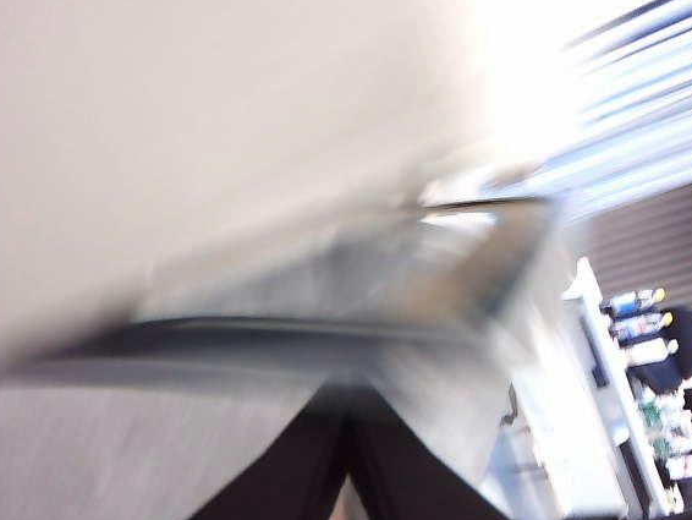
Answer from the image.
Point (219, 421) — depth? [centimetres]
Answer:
29.9
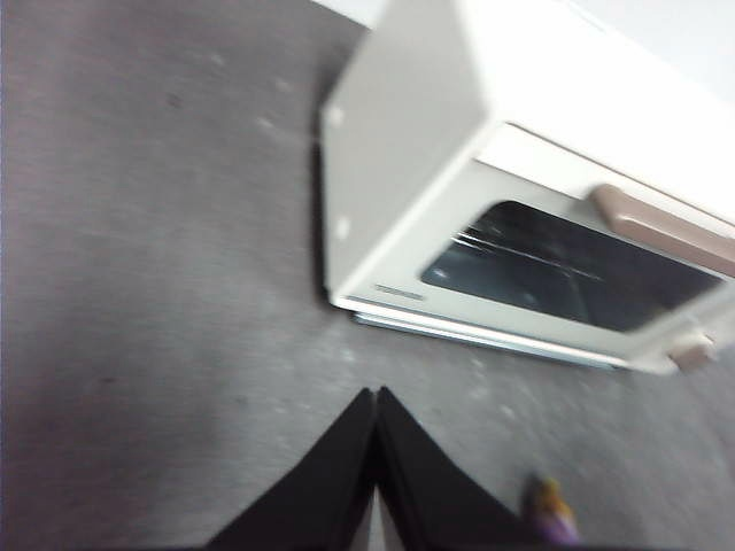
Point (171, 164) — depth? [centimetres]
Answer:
39.1
